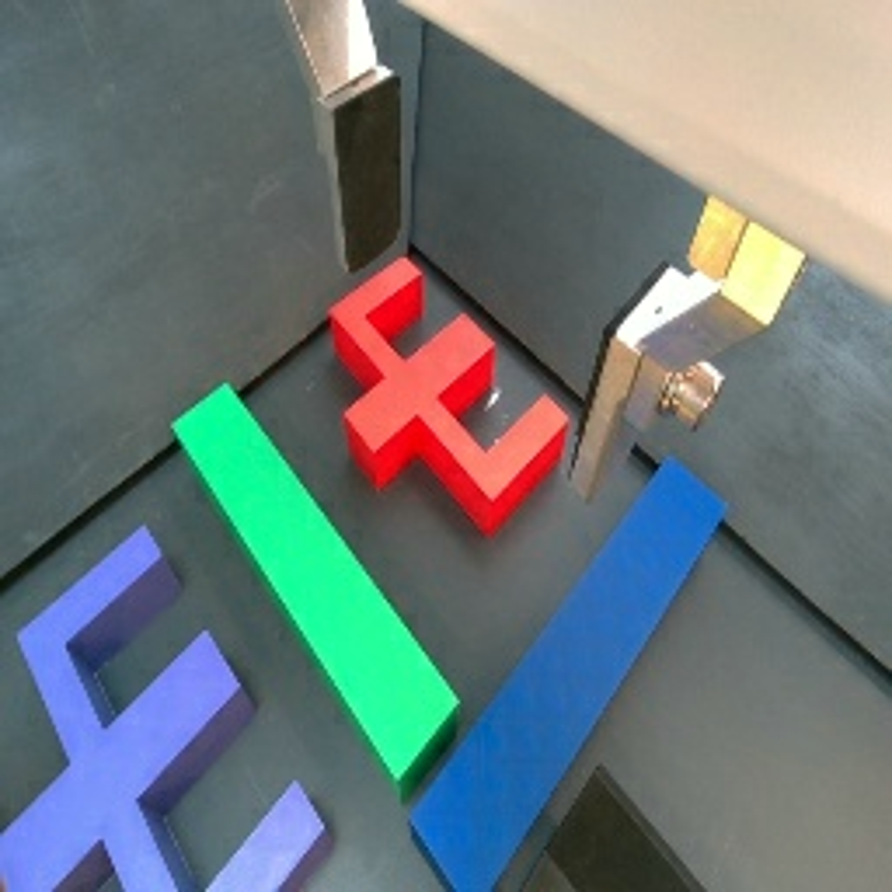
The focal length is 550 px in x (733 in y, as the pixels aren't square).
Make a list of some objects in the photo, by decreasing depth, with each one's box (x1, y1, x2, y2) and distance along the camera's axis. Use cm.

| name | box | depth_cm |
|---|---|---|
| red E-shaped block | [331, 258, 568, 533] | 32.7 |
| green rectangular block | [174, 387, 460, 794] | 24.4 |
| purple E-shaped block | [0, 530, 324, 892] | 22.5 |
| blue rectangular block | [411, 460, 725, 892] | 22.1 |

